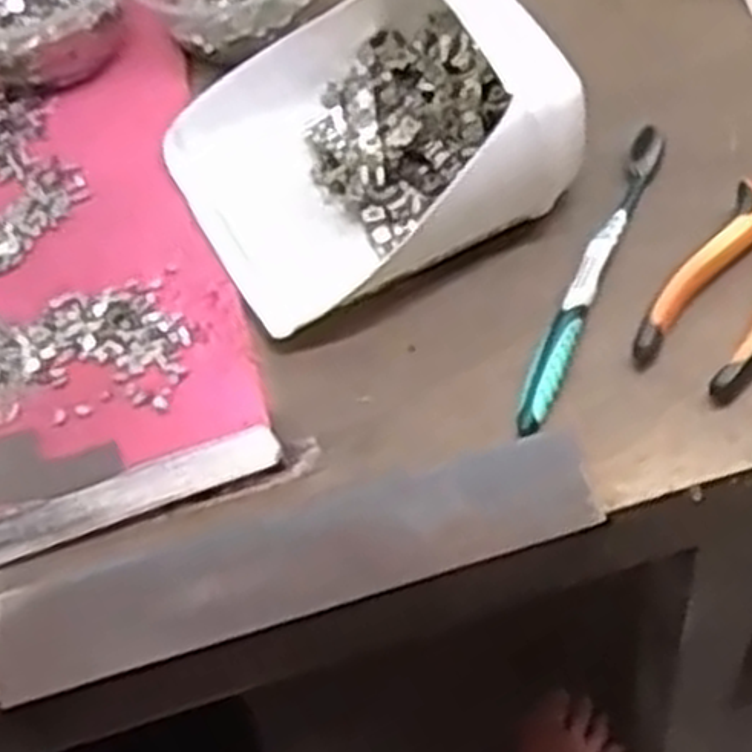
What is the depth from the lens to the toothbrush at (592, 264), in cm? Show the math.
Edges: (655, 127), (521, 436)
True size across the view ≈ 16.0 cm
Size in pixels = sqrt((655 - 521)^2 + (436 - 127)^2) = 337 px
Focal length ≈ 1180 px
Distance from the camera = focal length * true size / size in pixels = 1180 * 16.0 / 337 = 56.0 cm
